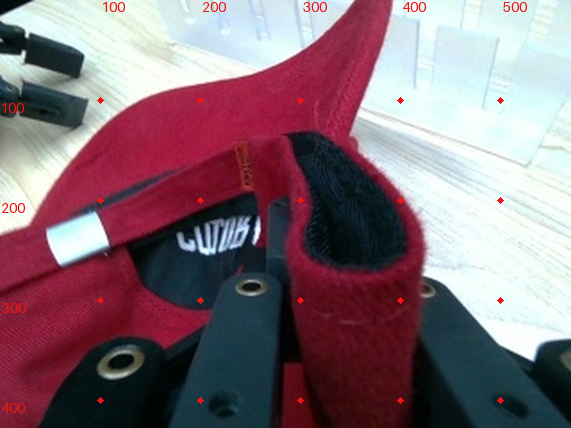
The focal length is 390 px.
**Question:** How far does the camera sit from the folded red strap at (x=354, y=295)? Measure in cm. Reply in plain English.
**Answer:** Somewhere near 5.4cm.

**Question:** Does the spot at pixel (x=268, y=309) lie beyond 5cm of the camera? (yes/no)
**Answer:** Yes.

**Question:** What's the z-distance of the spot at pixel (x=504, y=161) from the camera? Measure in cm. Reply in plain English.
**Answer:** Somewhere near 22.0cm.

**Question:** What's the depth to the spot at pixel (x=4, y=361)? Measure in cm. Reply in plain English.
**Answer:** Roughly 16.5cm.

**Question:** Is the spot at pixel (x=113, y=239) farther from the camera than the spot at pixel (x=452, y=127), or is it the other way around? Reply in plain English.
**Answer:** Looks like the spot at pixel (x=452, y=127).

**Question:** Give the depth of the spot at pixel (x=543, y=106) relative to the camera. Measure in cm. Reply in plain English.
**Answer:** 18.6cm or so.

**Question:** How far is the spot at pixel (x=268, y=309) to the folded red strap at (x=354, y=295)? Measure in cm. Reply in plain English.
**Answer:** Close to 2.3cm.

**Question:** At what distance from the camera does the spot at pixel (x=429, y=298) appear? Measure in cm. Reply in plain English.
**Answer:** 7.9cm or so.

